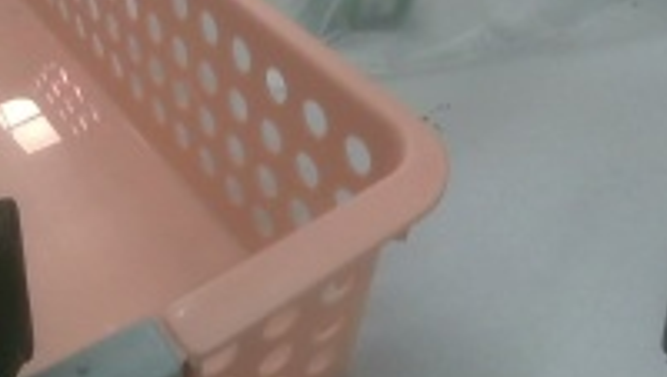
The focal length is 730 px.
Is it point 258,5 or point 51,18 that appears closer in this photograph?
point 258,5

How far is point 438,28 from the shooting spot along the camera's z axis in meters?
0.32

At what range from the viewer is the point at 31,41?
29.2 centimetres

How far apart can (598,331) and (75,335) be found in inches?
6.01

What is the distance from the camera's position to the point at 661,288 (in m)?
0.23

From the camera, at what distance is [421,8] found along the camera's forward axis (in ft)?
1.07

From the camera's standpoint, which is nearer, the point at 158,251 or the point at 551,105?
the point at 158,251

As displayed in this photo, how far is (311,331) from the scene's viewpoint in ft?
0.52

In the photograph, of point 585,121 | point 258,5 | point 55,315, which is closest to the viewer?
point 258,5

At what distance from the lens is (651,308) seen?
0.746ft

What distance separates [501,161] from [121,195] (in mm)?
135

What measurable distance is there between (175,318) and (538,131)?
8.08 inches

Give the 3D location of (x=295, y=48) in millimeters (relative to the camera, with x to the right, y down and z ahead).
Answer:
(-9, -32, 163)

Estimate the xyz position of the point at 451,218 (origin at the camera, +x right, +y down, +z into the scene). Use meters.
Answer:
(0.039, 0.010, 0.246)

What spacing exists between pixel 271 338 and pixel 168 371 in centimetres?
4.6

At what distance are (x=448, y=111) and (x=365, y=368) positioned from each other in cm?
12.0

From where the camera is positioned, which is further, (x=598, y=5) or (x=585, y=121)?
(x=598, y=5)

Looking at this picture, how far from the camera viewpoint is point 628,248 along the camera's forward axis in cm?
24.4

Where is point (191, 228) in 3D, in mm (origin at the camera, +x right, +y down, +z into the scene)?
(-46, 13, 231)

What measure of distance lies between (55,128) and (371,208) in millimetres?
171

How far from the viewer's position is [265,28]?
6.65 inches

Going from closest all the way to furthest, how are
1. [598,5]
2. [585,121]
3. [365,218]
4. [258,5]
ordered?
1. [365,218]
2. [258,5]
3. [585,121]
4. [598,5]

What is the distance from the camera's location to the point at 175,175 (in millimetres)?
245
